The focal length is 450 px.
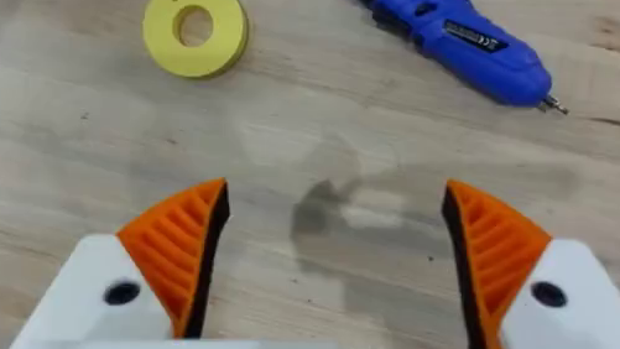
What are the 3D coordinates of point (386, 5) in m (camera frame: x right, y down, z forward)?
(0.063, -0.138, 0.364)

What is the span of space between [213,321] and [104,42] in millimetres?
275

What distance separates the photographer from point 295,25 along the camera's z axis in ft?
1.324

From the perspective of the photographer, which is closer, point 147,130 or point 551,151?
point 551,151

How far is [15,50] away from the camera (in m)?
0.429

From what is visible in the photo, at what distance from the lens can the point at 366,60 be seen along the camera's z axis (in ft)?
1.305

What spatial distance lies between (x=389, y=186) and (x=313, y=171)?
0.223 feet

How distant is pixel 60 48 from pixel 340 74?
0.263 m

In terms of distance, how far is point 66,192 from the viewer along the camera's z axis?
42.6 cm

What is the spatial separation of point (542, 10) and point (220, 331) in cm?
40.0

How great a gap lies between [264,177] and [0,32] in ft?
0.937

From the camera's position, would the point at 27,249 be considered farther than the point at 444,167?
Yes

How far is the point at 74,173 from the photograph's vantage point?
42.5cm

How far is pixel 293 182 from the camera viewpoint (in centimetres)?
40.5

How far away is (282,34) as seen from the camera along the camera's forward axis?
405 millimetres

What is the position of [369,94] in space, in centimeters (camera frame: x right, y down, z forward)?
(5.3, -7.1, 39.8)

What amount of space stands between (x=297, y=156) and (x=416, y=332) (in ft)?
0.611

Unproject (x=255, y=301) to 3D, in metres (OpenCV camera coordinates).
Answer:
(-0.049, 0.114, 0.410)

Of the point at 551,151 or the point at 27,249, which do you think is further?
the point at 27,249

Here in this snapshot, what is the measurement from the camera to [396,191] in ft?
1.300

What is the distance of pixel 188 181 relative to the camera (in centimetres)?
41.4
